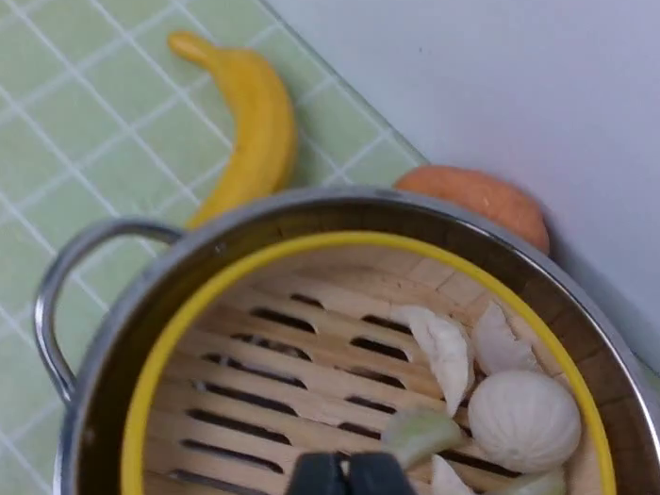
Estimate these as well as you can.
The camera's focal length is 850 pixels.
Q: I need to know: is point <410, 116> nearer the camera than point <33, 382> is? Answer yes or no.
A: no
Q: Please report the distance between the lens and point <371, 291>. Use a full sentence.
A: The camera is separated from point <371, 291> by 38.5 centimeters.
Q: Where along the depth axis is point <127, 46>, counting from the camera? Use a full sentence.
A: The depth of point <127, 46> is 53.2 centimeters.
Q: Depth to point <581, 156>, please. Use a full sentence.
A: The z-distance from the camera to point <581, 156> is 42.1 centimeters.
Q: Which is at less depth: point <74, 54> or point <625, 152>? Use a full sentence.
A: Of point <625, 152> and point <74, 54>, the one nearer the lens is point <625, 152>.
